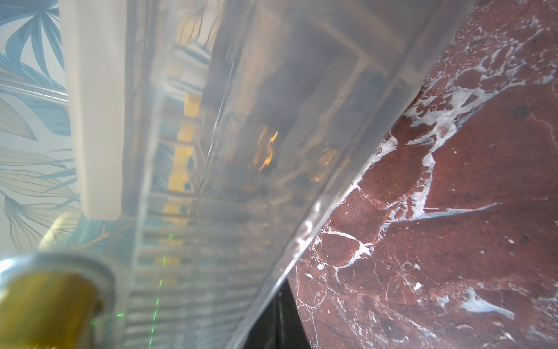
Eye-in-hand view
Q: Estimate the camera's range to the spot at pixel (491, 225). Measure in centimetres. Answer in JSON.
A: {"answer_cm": 13.9}
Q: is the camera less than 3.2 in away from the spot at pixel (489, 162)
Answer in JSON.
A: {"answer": false}
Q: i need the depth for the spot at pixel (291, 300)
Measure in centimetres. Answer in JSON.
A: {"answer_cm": 7.5}
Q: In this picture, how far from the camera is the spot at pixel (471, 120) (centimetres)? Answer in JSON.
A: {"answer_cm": 15.6}
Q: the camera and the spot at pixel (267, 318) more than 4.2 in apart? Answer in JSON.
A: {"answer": false}
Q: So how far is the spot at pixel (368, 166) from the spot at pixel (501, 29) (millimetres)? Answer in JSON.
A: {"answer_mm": 138}
